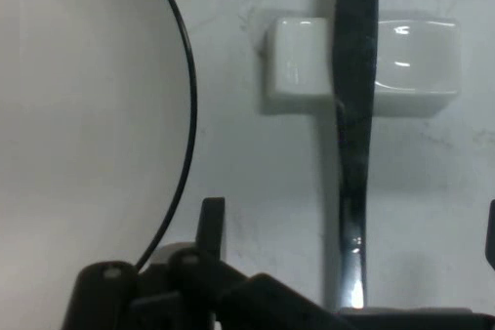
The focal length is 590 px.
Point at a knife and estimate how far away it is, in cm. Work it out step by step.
Position in the image: (355, 100)
Opposite edges: (333, 90), (374, 91)
Span in the image = √((374 − 333)² + (91 − 90)²) = 41 px
Physical span ≈ 1.5 cm
Distance from the camera = focal length × physical span ÷ span in the image = 590 × 1.5 ÷ 41 = 21.6 cm
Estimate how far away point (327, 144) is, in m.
0.231
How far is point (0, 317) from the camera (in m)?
0.210
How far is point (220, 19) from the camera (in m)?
0.238
